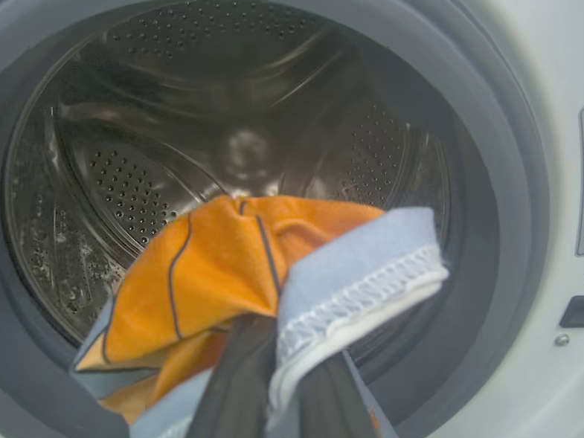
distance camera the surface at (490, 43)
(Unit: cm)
12.8
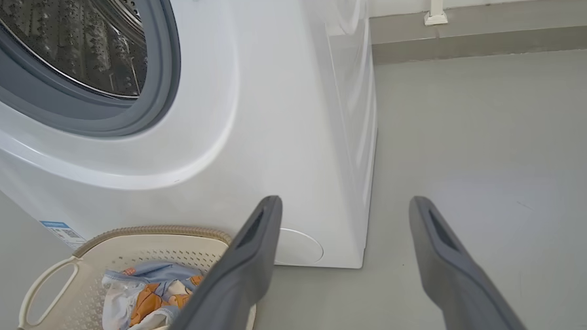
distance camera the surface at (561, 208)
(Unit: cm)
49.1
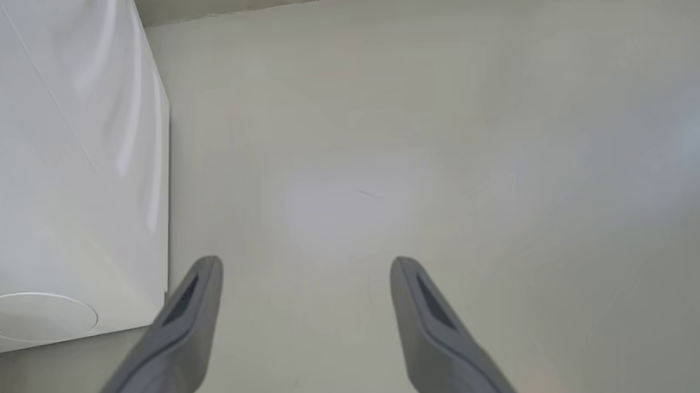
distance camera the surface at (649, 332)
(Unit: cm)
47.4
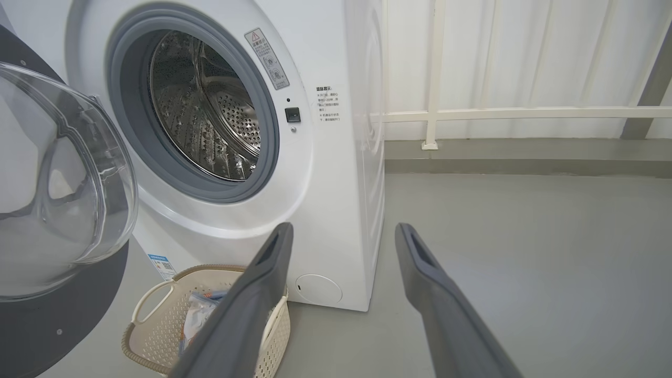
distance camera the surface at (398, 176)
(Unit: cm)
115.8
